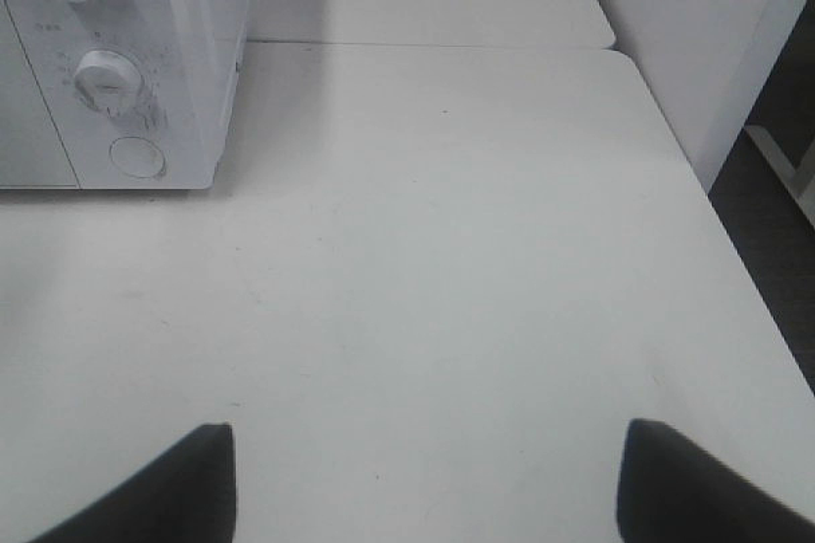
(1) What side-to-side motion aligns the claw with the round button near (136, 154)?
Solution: Should be 7.7 inches to the left.
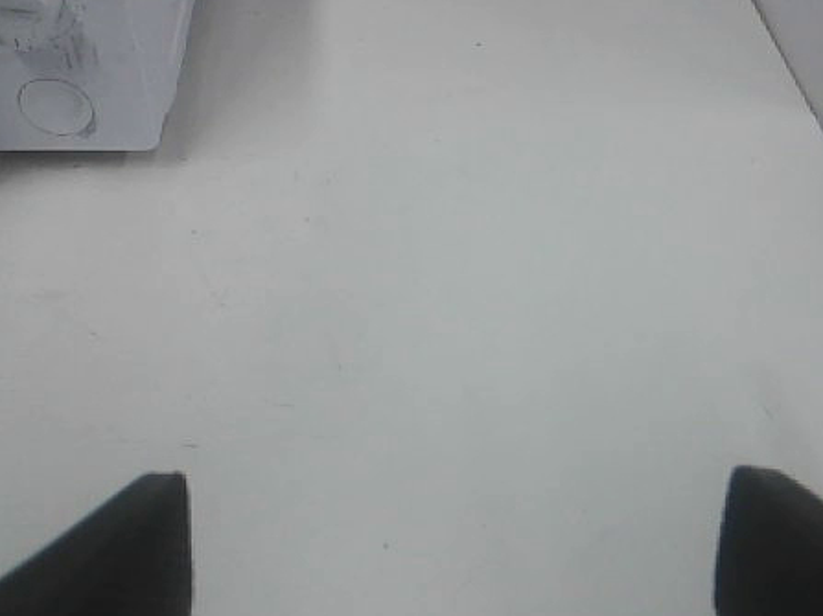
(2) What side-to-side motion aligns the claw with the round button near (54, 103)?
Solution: Should be 7.7 inches to the left.
